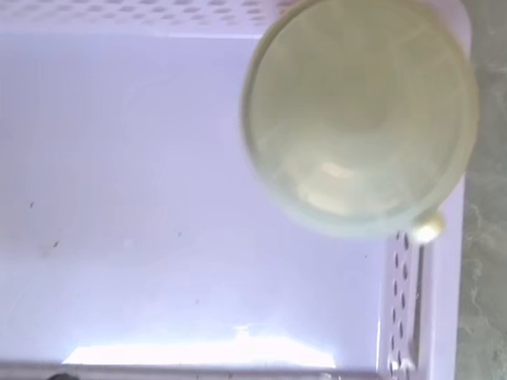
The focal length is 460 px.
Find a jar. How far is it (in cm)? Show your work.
Position in the image: (359, 112)
Edge pixels: (242, 109), (479, 109)
Size in pixels = 479 - 242 = 237 px
Physical size: about 6.4 cm
Depth = focal length * physical size / size in pixels = 460 * 6.4 / 237 = 12.4 cm
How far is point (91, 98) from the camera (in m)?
0.269
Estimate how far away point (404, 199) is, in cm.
12.7
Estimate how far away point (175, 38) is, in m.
0.264
